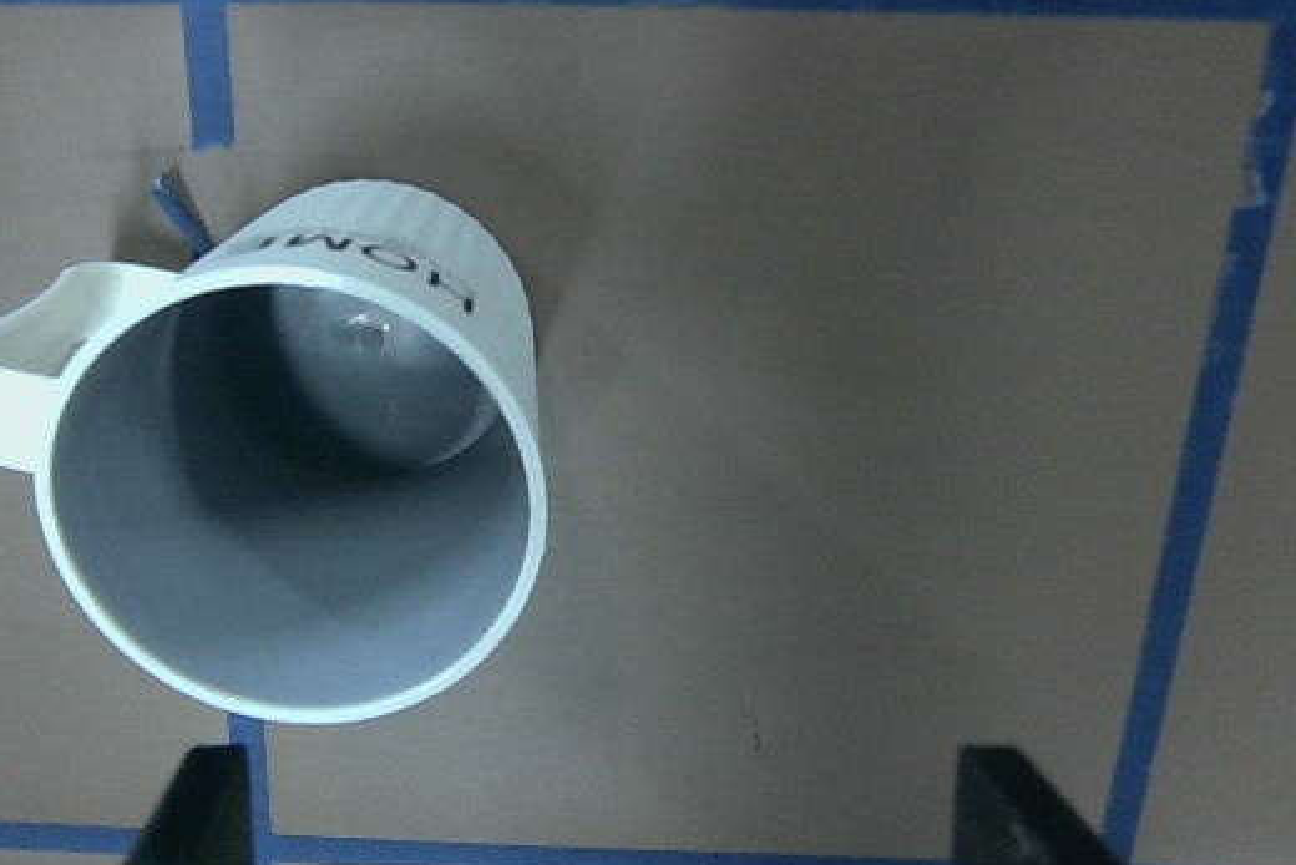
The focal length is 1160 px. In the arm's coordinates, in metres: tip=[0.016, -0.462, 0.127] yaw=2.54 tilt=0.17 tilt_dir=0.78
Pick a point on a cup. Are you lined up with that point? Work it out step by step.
Cup: pixel (302, 479)
Spot straight below the gripper: (574, 442)
Gap right in the image ≈ -0.066 m
Gap up in the image ≈ -0.004 m
Image right, in the arm's axes = (cos(yaw), sin(yaw)) = (cos(2.54), sin(2.54)) = (-0.824, 0.566)
Image up, in the arm's axes = (-sin(yaw), cos(yaw)) = (-0.566, -0.824)
Move = gap right × image right + gap up × image up = -0.066 × (-0.824, 0.566) + (-0.004) × (-0.566, -0.824) = (0.057, -0.034) m
Goal = tip + move = (0.016, -0.462) + (0.057, -0.034) = (0.073, -0.496) m
Distance to move = √(0.057² + (-0.034)²) = 0.066 m
Lined up (within 0.02 m)? 0.066 ≥ 0.02, so no
